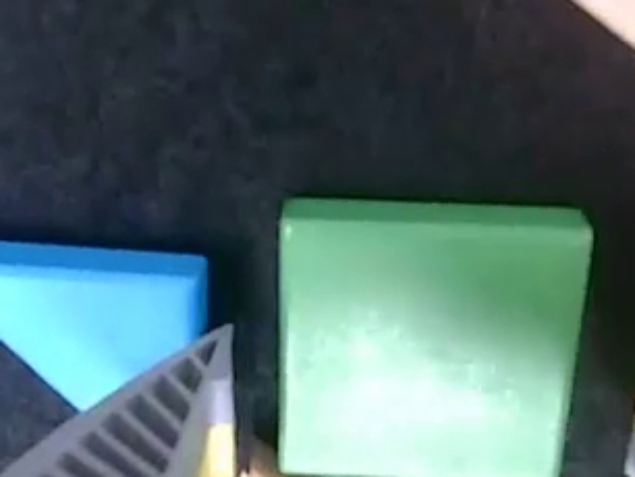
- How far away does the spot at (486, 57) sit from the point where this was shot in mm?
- 102 mm
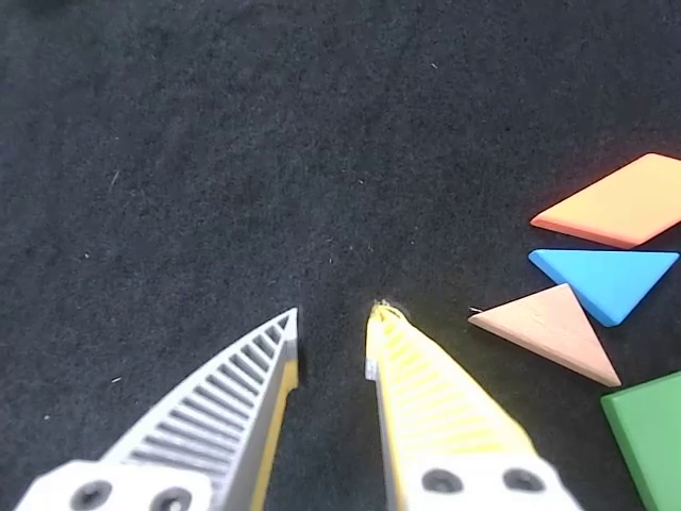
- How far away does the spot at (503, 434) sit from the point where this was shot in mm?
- 89 mm
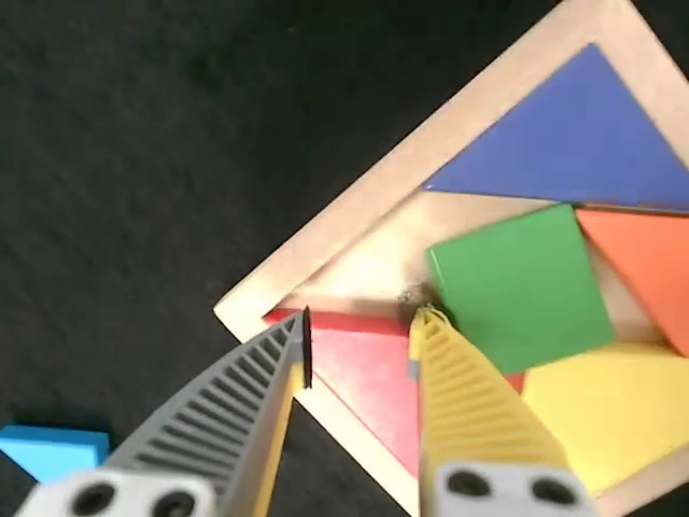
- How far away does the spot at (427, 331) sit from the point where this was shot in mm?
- 113 mm
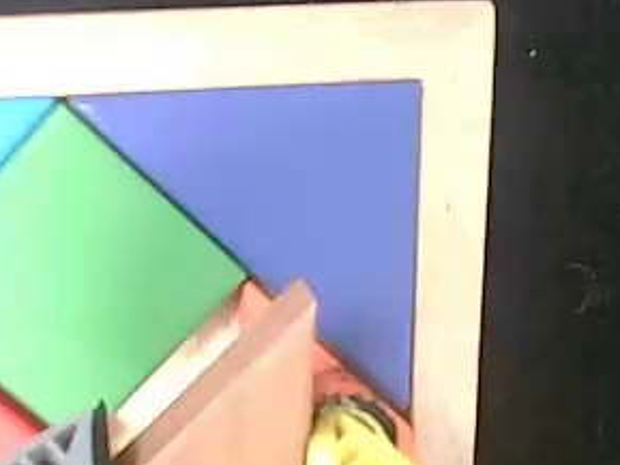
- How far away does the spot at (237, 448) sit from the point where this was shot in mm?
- 121 mm
